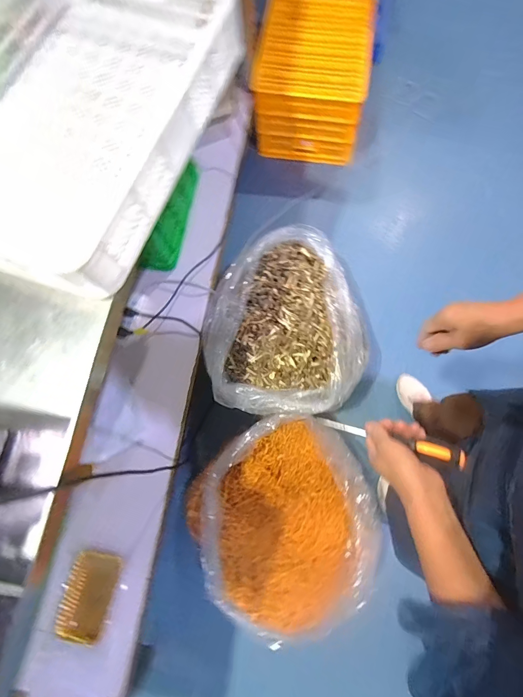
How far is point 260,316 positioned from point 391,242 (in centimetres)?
80.6

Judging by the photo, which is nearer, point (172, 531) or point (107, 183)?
point (107, 183)

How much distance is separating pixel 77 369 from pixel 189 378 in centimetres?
51.8

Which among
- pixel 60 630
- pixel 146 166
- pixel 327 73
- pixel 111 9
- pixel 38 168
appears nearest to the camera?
pixel 146 166

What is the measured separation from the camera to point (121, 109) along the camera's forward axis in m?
0.634

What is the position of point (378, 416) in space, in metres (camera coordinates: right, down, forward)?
(0.425, 0.238, 1.190)

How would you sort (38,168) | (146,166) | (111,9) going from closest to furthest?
(146,166), (38,168), (111,9)

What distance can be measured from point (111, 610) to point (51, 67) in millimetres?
1181

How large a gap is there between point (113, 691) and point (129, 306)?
0.945 meters

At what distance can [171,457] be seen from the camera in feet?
3.254

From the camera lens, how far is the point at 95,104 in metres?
0.639

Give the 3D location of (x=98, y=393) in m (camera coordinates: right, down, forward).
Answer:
(-0.451, 0.123, 1.016)

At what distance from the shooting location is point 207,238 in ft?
3.904

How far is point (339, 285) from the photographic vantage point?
3.403 feet

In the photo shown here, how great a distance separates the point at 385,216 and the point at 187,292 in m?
0.912

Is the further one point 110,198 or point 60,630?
point 60,630

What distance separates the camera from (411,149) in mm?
1542

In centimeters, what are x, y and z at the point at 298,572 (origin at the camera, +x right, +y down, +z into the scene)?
(10.2, 57.2, 89.3)

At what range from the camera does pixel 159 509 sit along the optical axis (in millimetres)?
1035

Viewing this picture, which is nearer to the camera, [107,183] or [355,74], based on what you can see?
[107,183]

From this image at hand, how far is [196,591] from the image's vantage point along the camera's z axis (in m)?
1.214

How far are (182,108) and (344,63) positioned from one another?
95.7 cm

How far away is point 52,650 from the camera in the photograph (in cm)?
88.2
